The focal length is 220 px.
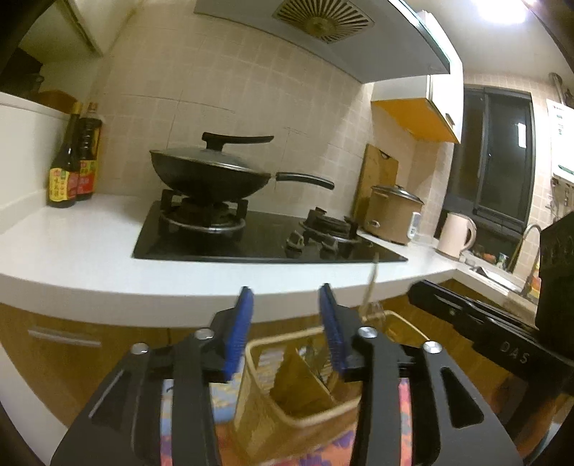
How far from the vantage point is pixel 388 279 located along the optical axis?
1.446ft

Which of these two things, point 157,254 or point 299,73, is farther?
point 299,73

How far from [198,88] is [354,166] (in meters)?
0.818

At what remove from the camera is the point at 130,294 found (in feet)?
0.638

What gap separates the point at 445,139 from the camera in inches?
40.20

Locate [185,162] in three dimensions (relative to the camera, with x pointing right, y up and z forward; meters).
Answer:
(-0.188, 0.141, 0.362)

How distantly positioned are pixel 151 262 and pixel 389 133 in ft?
4.356

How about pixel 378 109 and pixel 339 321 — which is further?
pixel 378 109

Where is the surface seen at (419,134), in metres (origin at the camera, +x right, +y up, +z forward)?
(0.876, 0.682, 1.142)

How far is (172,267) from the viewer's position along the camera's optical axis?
0.903ft

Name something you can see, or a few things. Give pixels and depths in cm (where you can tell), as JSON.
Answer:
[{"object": "yellow wicker holder", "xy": [298, 387]}, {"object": "black wok", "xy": [212, 176], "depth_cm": 39.4}]

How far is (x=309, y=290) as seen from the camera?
323mm

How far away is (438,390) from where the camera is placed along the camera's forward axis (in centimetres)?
4.4

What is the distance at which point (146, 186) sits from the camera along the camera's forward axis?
645 mm

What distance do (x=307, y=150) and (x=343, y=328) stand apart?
3.041 ft

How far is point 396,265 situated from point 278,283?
15.97 inches

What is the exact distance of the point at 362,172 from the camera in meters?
1.082

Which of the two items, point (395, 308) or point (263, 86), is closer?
point (395, 308)
